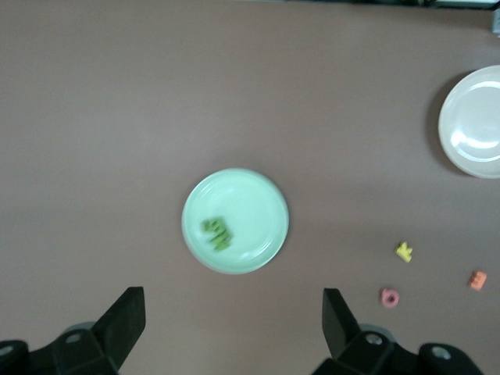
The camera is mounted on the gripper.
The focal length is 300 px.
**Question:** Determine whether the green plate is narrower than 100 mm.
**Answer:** No

